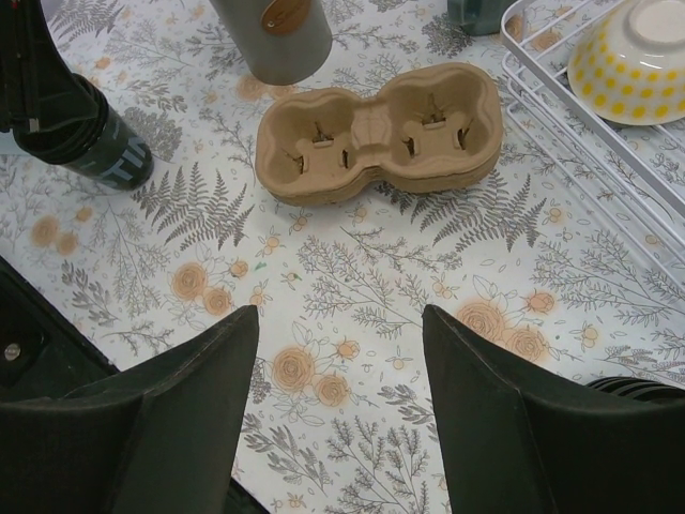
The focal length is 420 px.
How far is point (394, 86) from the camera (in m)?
0.37
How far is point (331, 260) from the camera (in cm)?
41.2
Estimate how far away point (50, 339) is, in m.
0.46
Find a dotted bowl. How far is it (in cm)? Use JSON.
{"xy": [626, 66], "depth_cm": 33.8}
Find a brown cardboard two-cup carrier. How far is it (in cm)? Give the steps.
Location: (426, 136)
Opposite edges: (256, 149), (501, 120)
Size in the image = √((501 - 256)² + (149 - 120)²) = 247 px
True size ≈ 21.2 cm
Depth = focal length × true size / size in the image = 420 × 21.2 / 247 = 36.0 cm
